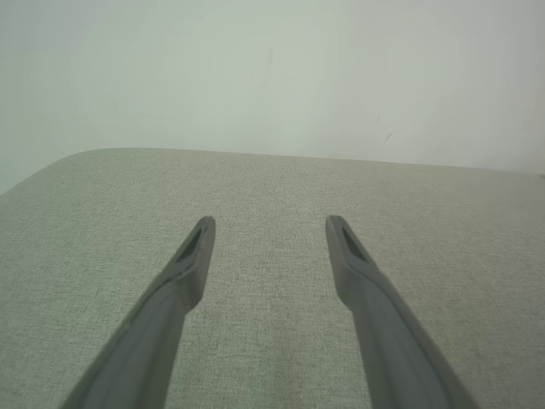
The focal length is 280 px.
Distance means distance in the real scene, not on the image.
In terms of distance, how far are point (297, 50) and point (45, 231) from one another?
507mm

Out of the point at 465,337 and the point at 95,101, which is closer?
the point at 465,337

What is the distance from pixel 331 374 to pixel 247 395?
2.14 inches

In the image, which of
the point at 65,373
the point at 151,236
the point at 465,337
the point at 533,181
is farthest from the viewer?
the point at 533,181

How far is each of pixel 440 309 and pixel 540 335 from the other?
75mm

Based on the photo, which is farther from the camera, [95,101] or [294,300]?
[95,101]

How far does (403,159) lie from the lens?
64.7 cm

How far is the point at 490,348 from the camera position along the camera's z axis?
0.18 metres

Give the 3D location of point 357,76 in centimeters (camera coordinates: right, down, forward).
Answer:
(17.2, -25.8, 56.1)

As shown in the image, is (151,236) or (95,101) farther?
(95,101)

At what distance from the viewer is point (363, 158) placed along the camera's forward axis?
2.119 ft

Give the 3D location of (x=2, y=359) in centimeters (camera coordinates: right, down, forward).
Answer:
(-17.4, 10.0, 15.9)

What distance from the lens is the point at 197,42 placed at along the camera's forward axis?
525 mm

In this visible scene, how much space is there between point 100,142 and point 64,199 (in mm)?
351

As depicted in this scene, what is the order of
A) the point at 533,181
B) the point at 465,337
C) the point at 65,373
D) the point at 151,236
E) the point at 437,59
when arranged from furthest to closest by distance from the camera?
the point at 437,59 → the point at 533,181 → the point at 151,236 → the point at 465,337 → the point at 65,373

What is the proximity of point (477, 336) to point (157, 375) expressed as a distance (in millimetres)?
227

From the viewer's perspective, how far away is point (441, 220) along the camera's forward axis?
0.31 m

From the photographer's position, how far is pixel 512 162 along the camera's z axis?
2.138 feet

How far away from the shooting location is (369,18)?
1.682 ft

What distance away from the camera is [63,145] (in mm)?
606

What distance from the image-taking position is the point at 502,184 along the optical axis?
0.42 metres

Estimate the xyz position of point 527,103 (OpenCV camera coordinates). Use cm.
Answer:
(55.5, -22.0, 58.6)

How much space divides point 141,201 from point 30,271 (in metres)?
0.12
